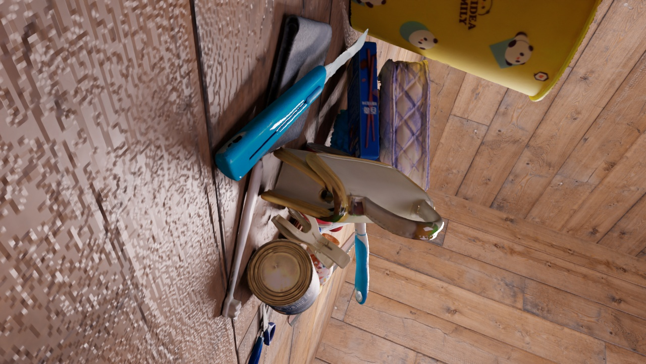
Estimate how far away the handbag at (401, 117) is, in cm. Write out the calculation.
Edges: (425, 60), (425, 190)
Actual size across the view ~ 18.3 cm
Size in pixels = 190 - 60 = 130 px
Focal length ~ 460 px
Distance = focal length * actual size / size in pixels = 460 * 18.3 / 130 = 64.8 cm
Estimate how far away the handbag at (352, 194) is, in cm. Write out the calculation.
Edges: (261, 194), (440, 231)
Actual size across the view ~ 18.3 cm
Size in pixels = sqrt((440 - 261)**2 + (231 - 194)**2) = 183 px
Distance = focal length * actual size / size in pixels = 460 * 18.3 / 183 = 46.0 cm
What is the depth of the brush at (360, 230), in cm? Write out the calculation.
Edges: (337, 115), (366, 299)
Actual size across the view ~ 29.8 cm
Size in pixels = sqrt((366 - 337)**2 + (299 - 115)**2) = 186 px
Distance = focal length * actual size / size in pixels = 460 * 29.8 / 186 = 73.7 cm
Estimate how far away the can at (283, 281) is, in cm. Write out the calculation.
Edges: (283, 239), (283, 314)
Actual size across the view ~ 9.0 cm
Size in pixels = 314 - 239 = 75 px
Distance = focal length * actual size / size in pixels = 460 * 9.0 / 75 = 55.2 cm
